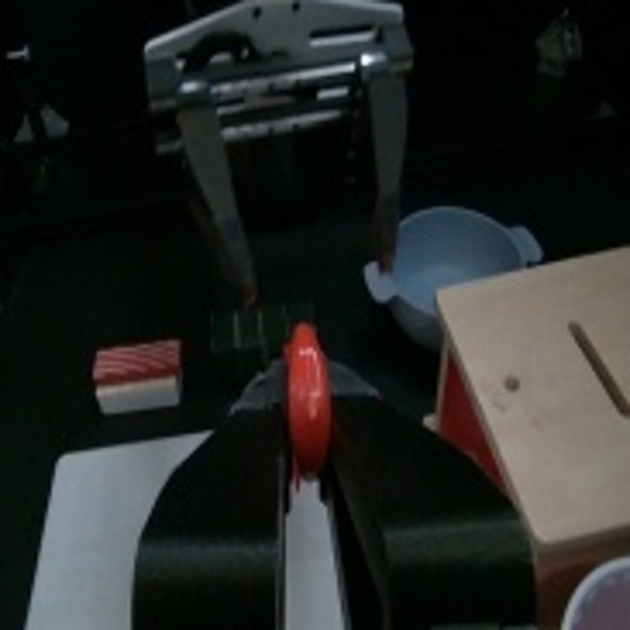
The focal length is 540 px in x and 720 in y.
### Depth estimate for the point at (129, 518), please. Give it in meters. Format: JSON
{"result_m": 0.417}

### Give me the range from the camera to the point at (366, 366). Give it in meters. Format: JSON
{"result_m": 0.503}

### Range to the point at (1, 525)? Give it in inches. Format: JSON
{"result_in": 16.3}

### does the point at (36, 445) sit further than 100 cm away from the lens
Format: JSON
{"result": false}

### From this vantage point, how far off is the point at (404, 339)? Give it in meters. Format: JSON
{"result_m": 0.522}

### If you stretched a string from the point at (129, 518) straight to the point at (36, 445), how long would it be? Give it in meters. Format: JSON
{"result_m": 0.115}

